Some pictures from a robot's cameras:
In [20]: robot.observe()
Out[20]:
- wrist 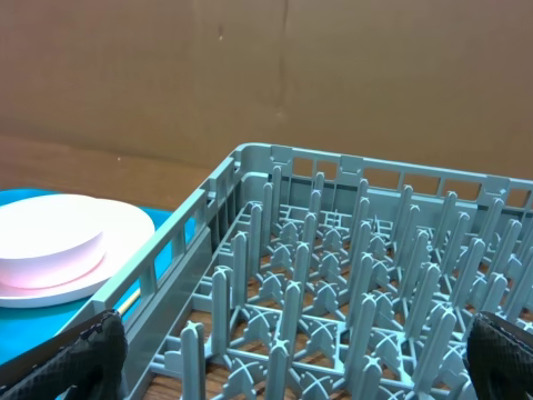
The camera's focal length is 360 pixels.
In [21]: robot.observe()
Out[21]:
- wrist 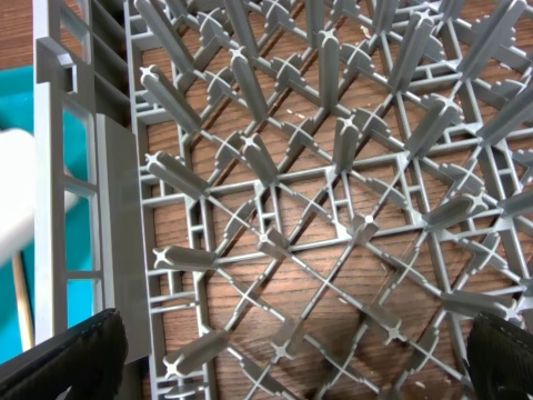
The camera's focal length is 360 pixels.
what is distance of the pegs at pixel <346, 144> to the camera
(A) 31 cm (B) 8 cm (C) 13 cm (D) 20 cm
D
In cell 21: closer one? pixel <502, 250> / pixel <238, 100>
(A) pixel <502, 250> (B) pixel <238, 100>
A
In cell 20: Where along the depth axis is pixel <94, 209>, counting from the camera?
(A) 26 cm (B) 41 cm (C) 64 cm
B
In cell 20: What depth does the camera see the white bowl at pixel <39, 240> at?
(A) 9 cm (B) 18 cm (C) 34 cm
C
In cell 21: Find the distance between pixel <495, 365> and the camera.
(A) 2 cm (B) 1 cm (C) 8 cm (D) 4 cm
C
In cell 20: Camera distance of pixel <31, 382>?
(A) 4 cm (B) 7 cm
B
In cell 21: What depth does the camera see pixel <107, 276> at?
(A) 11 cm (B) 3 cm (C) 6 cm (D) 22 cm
D
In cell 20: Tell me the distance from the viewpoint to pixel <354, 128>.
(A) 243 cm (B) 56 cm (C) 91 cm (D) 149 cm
B
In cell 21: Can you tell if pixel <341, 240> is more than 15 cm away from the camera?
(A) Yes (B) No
A
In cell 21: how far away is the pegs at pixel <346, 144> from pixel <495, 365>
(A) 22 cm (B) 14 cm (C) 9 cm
B
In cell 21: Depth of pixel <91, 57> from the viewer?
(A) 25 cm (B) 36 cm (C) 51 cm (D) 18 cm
A
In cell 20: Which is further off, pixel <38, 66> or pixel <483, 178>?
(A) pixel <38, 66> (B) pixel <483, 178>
A
